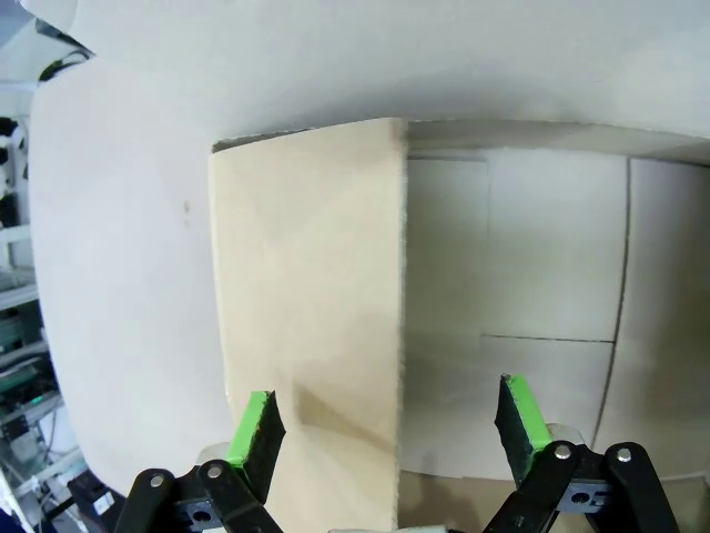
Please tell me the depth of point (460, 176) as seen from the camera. The depth is 246 millimeters.
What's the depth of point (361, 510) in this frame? 135 millimeters.
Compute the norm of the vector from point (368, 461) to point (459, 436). Just about 183 millimeters.
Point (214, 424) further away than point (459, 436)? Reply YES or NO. YES
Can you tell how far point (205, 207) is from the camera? The camera is 315 millimeters from point (205, 207).
